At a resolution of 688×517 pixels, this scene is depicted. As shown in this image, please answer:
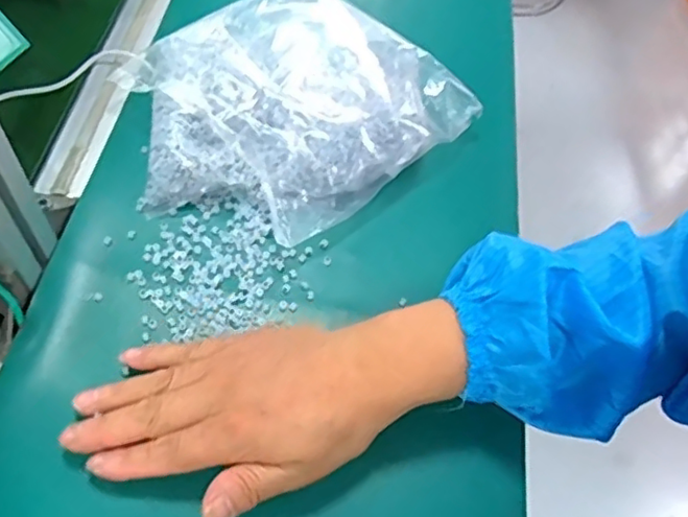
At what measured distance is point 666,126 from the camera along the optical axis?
164.6 centimetres

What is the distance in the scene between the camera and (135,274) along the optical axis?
39.4 cm

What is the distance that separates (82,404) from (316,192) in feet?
0.655

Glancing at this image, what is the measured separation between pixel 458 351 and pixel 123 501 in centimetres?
19.1

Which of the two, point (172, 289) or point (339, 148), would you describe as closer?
point (172, 289)

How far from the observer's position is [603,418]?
0.339 metres

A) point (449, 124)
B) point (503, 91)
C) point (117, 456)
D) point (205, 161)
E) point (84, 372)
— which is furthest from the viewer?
point (503, 91)

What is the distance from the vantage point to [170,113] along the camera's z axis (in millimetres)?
426

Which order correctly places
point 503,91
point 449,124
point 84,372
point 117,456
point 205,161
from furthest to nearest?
1. point 503,91
2. point 449,124
3. point 205,161
4. point 84,372
5. point 117,456

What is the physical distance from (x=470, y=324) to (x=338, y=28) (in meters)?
0.249

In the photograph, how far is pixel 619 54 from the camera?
1.709m

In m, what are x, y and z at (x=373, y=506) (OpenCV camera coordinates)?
(0.015, 0.131, 0.338)

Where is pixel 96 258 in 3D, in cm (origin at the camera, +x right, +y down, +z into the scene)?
(-15.8, 0.0, 39.6)

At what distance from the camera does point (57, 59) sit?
0.498 metres

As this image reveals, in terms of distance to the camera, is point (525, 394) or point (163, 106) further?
point (163, 106)

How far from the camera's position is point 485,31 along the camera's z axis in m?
0.561

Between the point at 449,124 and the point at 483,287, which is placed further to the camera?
the point at 449,124

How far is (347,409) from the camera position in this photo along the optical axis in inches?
12.42

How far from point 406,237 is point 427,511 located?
18.1 cm

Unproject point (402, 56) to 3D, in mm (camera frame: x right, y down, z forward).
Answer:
(43, -151, 479)

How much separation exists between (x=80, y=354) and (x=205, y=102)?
0.182 meters

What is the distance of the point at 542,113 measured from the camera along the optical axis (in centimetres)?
161.8

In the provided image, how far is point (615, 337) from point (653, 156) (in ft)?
4.798
